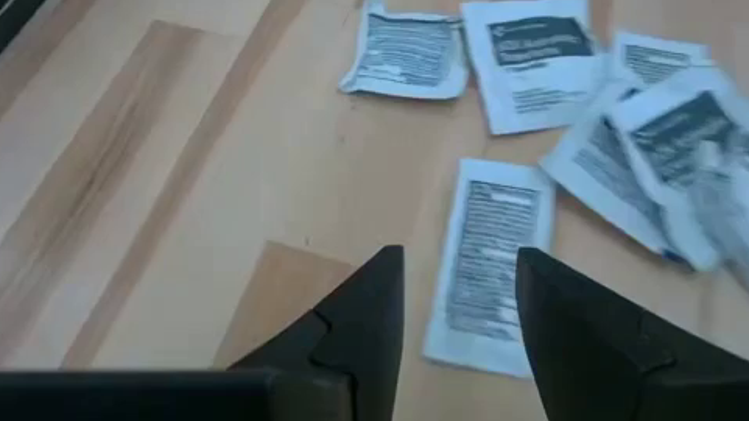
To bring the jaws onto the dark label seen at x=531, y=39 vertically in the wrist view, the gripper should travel 0.04 m up.
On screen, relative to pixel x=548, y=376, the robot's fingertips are higher.
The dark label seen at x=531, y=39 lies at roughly 0.19 m from the camera.
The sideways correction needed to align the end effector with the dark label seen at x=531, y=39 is 0.03 m to the right.
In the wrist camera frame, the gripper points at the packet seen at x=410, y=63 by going up.
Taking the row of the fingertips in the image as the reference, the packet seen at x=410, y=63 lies above it.
